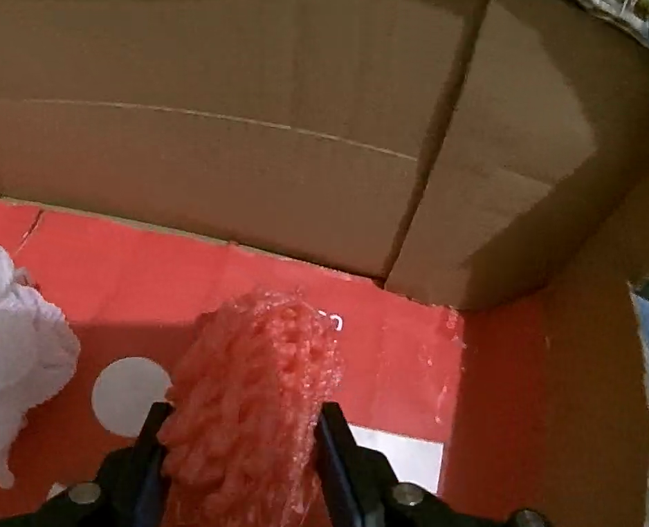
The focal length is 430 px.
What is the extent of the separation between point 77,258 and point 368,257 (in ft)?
0.423

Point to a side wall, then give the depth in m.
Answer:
(589,415), 0.110 m

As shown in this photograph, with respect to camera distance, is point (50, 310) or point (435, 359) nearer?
point (50, 310)

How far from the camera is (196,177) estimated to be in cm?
15.6

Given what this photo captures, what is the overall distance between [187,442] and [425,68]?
4.48 inches

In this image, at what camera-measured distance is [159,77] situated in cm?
12.2

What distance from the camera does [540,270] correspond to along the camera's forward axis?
0.154 metres

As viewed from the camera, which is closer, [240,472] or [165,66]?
[240,472]

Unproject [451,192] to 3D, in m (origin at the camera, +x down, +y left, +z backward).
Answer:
(-0.024, -0.043, -0.138)

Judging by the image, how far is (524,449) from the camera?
132mm

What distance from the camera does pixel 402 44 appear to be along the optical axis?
103mm

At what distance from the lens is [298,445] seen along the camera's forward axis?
0.089 m

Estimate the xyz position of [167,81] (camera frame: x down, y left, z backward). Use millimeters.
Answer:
(-61, 49, -123)

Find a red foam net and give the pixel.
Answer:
(250,380)

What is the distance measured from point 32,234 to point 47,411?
94 mm

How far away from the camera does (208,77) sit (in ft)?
0.395

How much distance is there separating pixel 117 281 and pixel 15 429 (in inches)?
3.09

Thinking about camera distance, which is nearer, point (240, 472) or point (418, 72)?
point (240, 472)

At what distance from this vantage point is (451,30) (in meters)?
0.096
